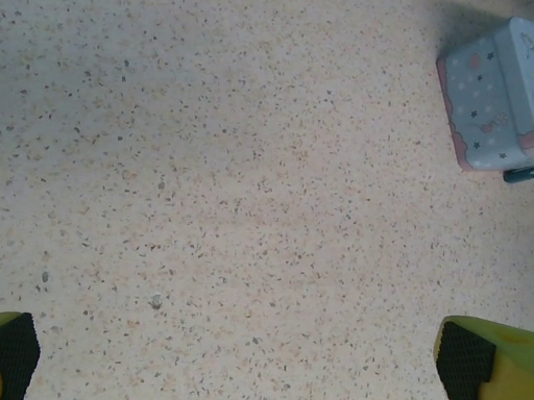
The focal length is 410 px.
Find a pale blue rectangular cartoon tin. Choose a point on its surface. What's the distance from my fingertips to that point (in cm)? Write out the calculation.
Where the fingertips would meet: pixel (232, 334), depth ≈ 9.3 cm
Pale blue rectangular cartoon tin: pixel (502, 79), depth ≈ 36.1 cm
Ahead = object depth - fingertip depth = 36.1 - 9.3 = 26.8 cm
Right of the fingertips ≈ 24.6 cm
Down from the fingertips ≈ -13.0 cm
Straight-line distance = √(ahead² + right² + down²) = √(26.8² + 24.6² + (-13.0)²) = 38.6 cm
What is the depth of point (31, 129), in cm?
23.1
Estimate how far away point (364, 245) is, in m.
0.324
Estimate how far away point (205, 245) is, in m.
0.264
